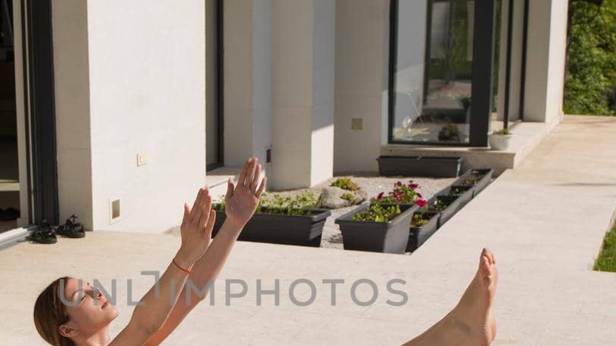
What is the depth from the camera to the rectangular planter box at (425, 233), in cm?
818.8
